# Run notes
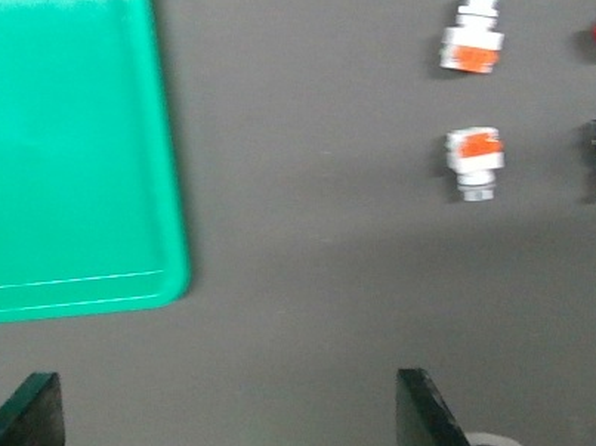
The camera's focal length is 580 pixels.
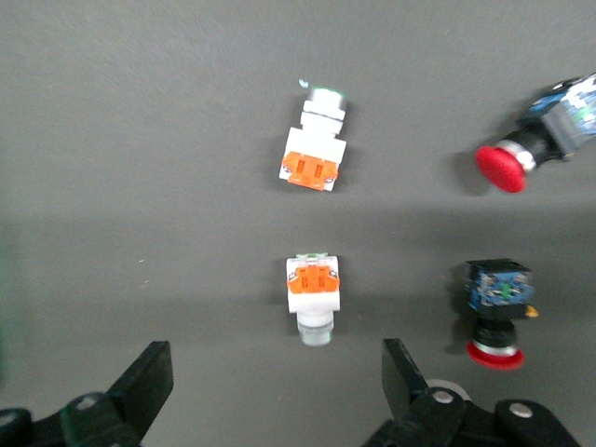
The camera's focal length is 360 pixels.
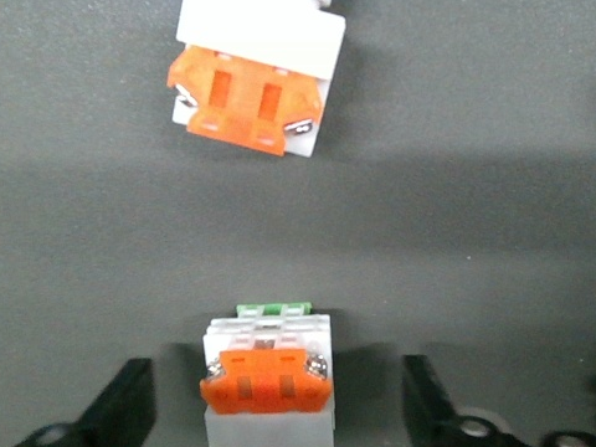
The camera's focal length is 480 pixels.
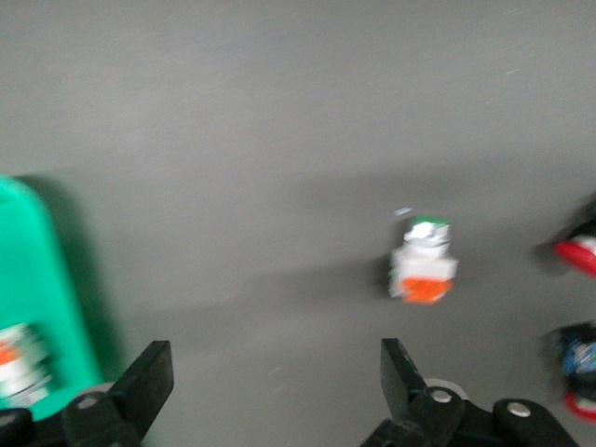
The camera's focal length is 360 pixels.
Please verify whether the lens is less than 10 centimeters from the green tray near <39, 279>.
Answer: nope
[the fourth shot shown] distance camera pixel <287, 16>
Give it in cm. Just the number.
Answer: 25.4
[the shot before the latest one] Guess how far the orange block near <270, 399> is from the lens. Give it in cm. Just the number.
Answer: 13.8
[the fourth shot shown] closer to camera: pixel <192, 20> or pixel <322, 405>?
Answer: pixel <192, 20>
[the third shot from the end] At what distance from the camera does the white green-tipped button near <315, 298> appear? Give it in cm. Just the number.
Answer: 25.6
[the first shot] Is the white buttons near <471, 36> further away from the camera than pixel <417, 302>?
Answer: nope
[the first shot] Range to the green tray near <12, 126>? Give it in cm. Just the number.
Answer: 50.4
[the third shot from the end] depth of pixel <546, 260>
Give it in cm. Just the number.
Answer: 27.6
